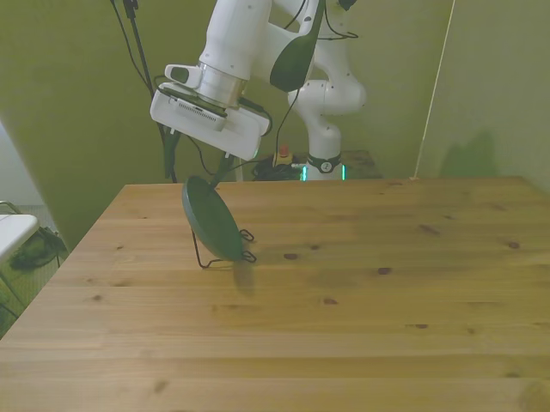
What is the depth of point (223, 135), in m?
0.582
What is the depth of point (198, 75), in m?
0.532
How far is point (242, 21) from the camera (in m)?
0.494
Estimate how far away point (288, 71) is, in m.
0.580
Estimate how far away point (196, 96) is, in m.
0.566
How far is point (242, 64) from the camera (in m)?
0.531
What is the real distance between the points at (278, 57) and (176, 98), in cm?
18.8
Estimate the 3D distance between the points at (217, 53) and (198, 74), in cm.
4.5
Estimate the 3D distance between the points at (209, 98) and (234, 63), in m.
0.066
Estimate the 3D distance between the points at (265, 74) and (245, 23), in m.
0.114
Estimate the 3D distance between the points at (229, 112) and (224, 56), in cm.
8.9
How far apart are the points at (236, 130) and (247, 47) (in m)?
0.131
